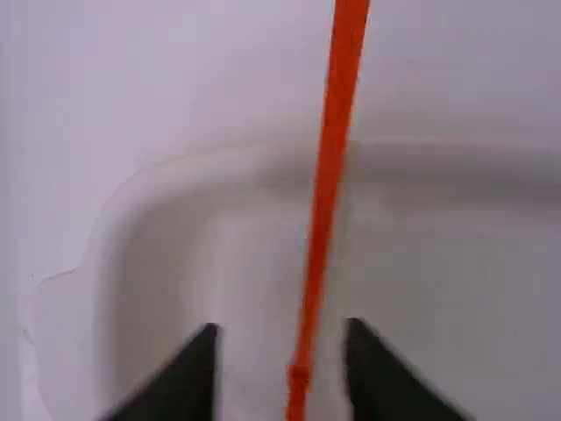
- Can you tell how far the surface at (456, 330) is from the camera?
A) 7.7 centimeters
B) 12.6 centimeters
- B
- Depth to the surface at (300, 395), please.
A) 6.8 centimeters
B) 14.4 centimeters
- B
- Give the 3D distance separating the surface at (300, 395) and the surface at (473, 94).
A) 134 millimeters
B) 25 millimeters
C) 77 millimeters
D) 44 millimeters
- A
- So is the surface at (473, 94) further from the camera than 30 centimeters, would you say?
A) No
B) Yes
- A
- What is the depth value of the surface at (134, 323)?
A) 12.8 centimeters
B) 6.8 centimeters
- A
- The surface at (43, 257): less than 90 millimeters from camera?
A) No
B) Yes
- A
